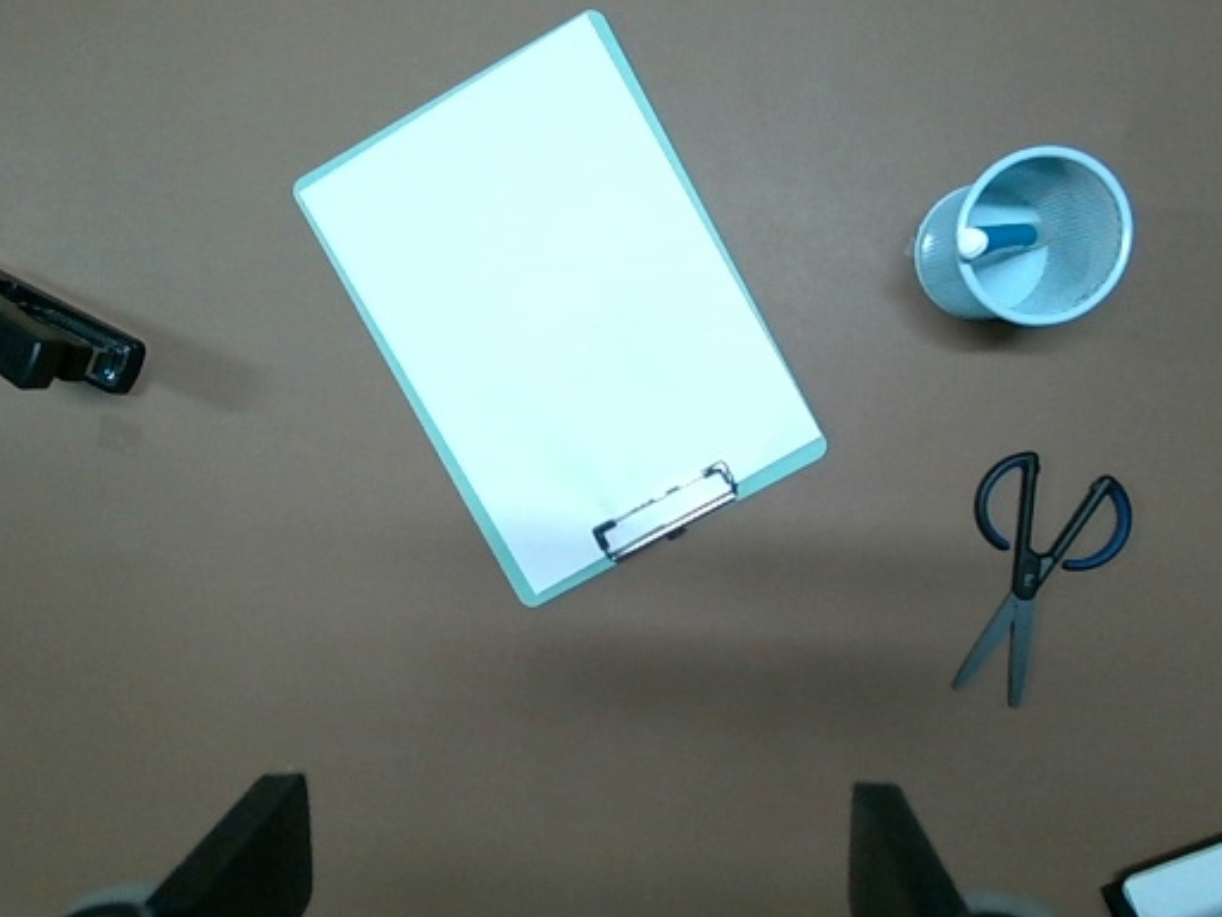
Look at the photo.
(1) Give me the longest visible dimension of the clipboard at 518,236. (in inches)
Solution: 12.1 in
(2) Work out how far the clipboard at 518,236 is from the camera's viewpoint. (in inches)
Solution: 22.7 in
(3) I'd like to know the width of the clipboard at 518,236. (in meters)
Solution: 0.219 m
